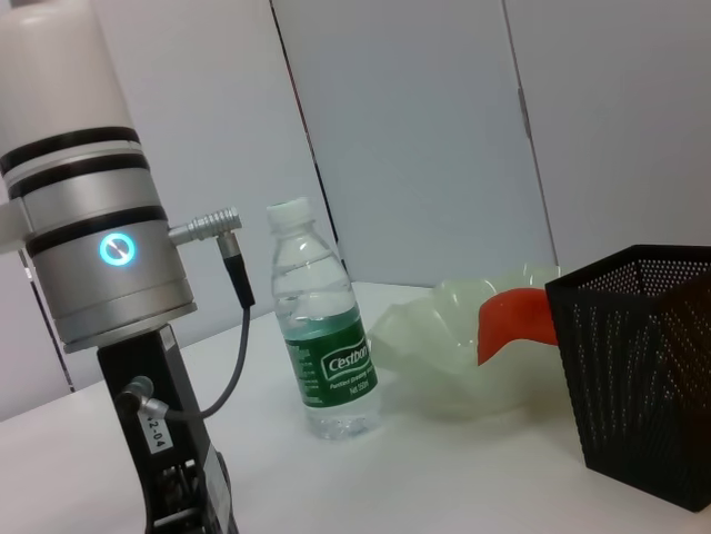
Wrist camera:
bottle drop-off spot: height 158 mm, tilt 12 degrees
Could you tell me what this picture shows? A robot arm stands over a white table with a labelled water bottle, a pale-green wavy-edged dish, a curved red object and a black mesh container.
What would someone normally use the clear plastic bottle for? It is normally used for holding drinking water.
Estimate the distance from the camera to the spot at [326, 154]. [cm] Close to 95.8 centimetres.
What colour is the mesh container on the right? The mesh container is black.
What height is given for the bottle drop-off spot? 158 mm
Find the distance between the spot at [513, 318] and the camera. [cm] 47.3 centimetres or so.
